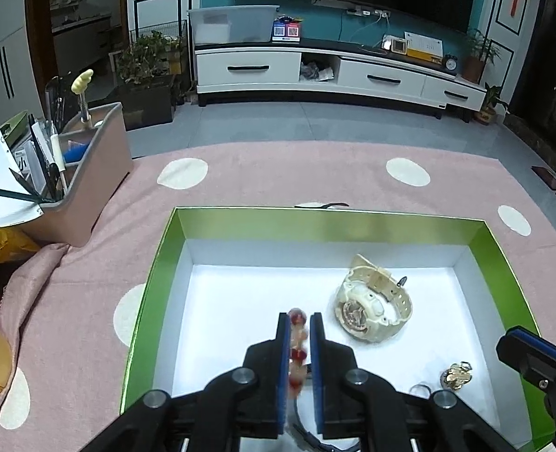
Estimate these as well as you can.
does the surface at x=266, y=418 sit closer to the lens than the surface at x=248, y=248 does yes
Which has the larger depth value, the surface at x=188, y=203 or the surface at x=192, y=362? the surface at x=188, y=203
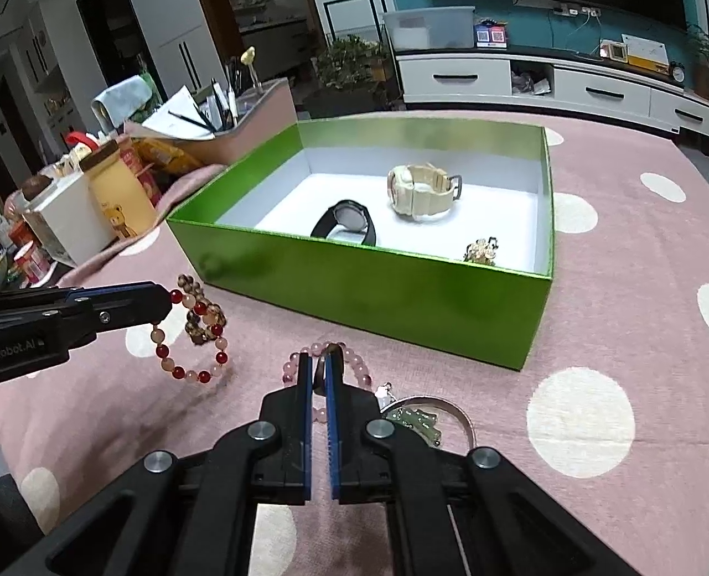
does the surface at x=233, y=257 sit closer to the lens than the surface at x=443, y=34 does yes
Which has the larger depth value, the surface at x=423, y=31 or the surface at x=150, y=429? the surface at x=423, y=31
